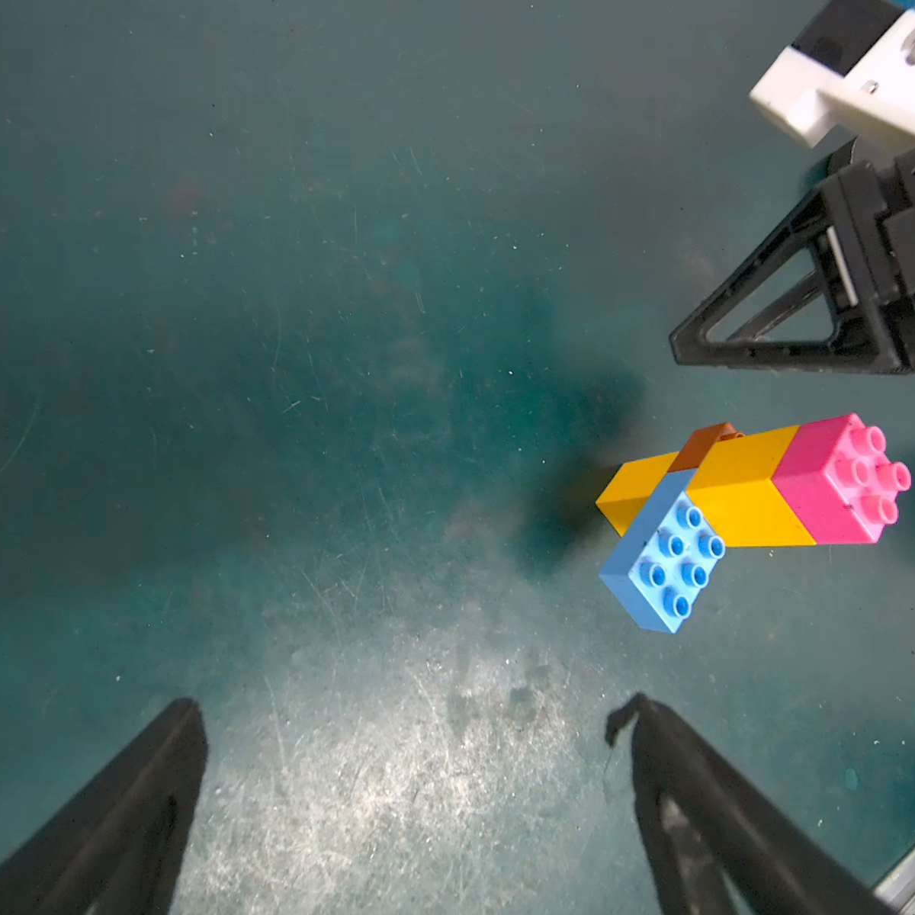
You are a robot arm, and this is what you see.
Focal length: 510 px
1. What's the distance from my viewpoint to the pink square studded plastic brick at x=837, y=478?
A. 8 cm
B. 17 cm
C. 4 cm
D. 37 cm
B
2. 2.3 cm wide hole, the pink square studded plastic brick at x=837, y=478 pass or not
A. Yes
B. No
B
